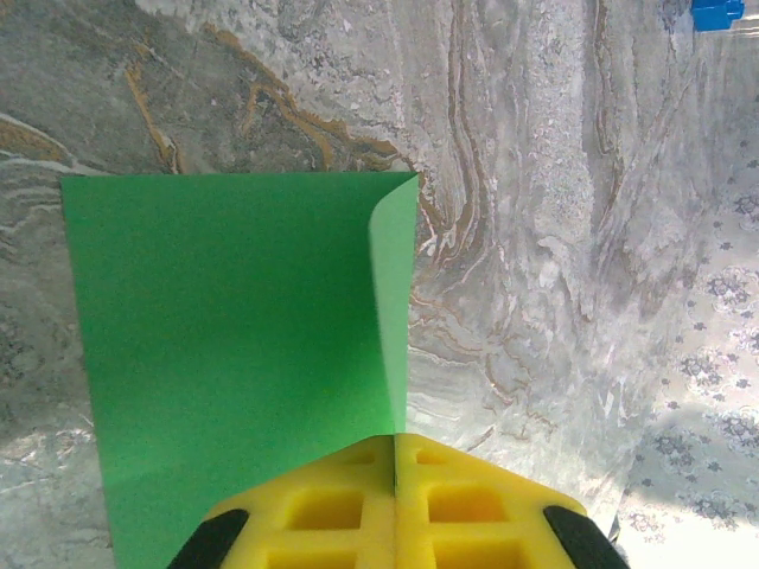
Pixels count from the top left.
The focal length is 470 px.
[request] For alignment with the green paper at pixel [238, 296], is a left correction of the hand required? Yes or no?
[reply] Yes
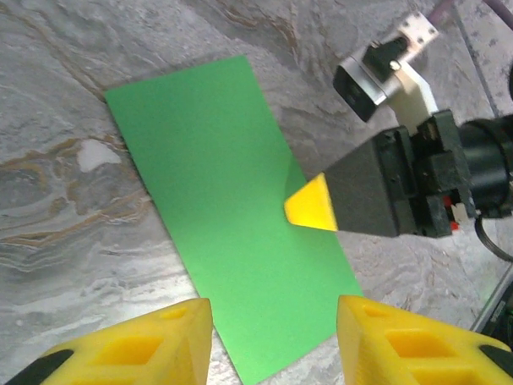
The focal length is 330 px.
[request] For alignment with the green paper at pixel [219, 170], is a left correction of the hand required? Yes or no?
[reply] Yes
